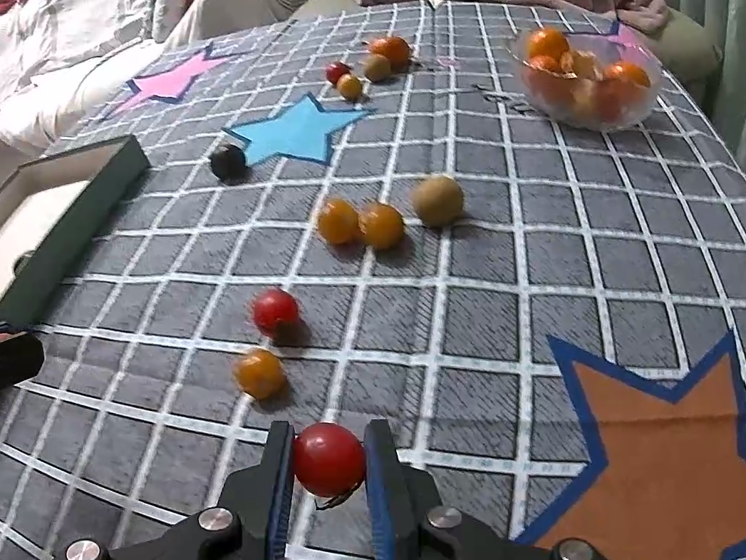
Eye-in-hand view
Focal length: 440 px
Input: Tell me if the orange fruit at pixel (x=260, y=373) would slide into a 4 cm opening without touching the sides. Reply YES or NO.
Output: YES.
Input: Need the farther of the orange star at pixel (x=670, y=465) and the dark fruit at pixel (x=227, y=160) from the camera.
Output: The dark fruit.
Input: Which is closer to the camera if you compare the blue star at pixel (x=293, y=130) and the red tomato?
Output: The red tomato.
Input: What's the distance from my viewpoint to the orange fruit at pixel (x=260, y=373)?
Output: 17.9 cm.
